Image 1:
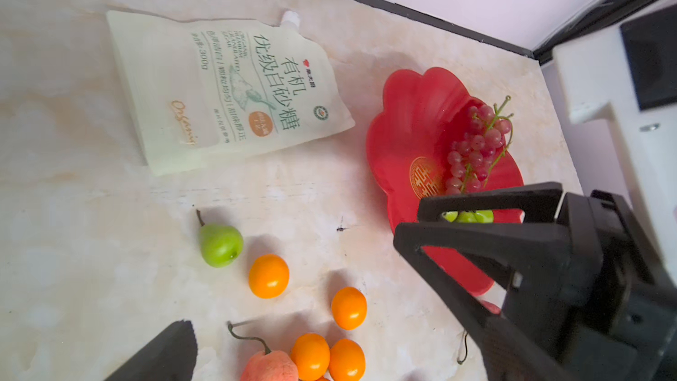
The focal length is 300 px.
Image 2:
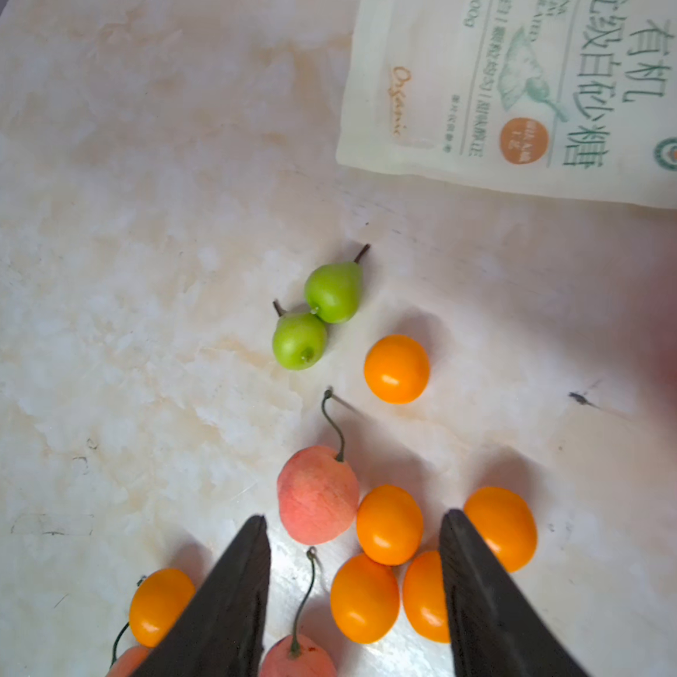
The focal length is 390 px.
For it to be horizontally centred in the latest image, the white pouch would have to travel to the left.
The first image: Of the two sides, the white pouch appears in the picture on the left.
